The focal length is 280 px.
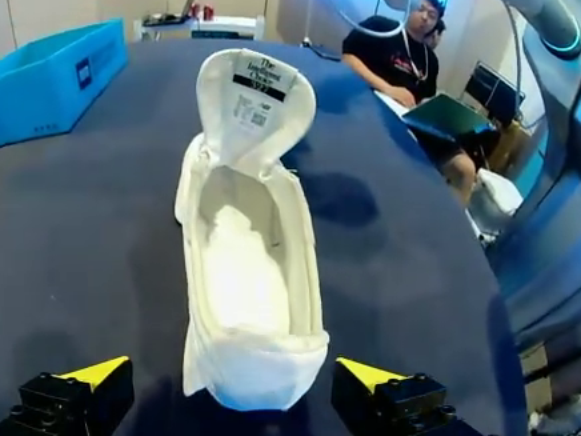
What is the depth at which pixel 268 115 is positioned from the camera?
17.0 centimetres

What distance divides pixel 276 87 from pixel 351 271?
0.188m

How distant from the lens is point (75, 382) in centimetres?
5.4

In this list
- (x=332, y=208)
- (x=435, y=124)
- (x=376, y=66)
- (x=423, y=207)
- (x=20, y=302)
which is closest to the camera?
(x=20, y=302)

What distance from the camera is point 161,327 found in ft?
0.640

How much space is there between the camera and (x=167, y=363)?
17.7cm

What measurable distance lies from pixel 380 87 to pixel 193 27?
1129mm

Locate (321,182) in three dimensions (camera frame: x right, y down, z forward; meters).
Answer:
(0.041, -0.046, 0.359)

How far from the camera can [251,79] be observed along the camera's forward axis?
158 millimetres

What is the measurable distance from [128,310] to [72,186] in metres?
0.194

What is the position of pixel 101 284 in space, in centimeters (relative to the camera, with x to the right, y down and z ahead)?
(-16.5, 5.6, 20.3)

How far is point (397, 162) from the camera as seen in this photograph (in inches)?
17.63

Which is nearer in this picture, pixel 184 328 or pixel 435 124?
pixel 184 328

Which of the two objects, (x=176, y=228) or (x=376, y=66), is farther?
(x=376, y=66)

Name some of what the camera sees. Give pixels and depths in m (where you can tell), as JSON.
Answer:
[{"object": "white shoe", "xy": [252, 276]}, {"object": "tongue", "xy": [255, 95], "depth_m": 0.164}]

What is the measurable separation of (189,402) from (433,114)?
117.1 cm

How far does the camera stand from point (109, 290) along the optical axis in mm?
202

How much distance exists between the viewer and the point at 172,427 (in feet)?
0.478
